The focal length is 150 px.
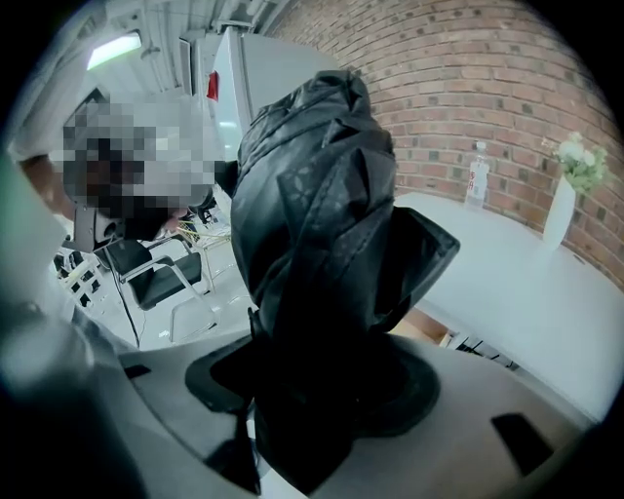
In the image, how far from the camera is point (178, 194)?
0.315 feet

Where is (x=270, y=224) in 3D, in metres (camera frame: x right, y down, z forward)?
(-0.018, -0.013, 0.064)

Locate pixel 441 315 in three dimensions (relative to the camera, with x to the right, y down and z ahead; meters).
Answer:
(0.196, 0.094, 0.168)

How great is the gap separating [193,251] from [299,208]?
142.7 cm

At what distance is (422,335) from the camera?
0.268 m

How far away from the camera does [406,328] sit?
0.298 meters

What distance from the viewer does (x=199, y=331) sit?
88.1 centimetres

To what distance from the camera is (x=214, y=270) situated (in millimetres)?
1545

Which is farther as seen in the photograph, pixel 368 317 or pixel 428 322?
pixel 428 322

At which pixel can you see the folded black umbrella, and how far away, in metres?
(317, 225), 0.059 metres

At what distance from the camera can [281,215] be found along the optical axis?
0.061 m

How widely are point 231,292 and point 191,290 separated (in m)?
0.521

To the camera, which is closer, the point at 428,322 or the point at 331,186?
the point at 331,186

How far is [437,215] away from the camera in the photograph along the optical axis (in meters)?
0.322

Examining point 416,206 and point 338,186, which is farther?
point 416,206

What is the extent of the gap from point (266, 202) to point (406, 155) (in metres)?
0.765

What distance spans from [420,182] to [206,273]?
167.0 cm

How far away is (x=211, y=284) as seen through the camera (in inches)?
47.66
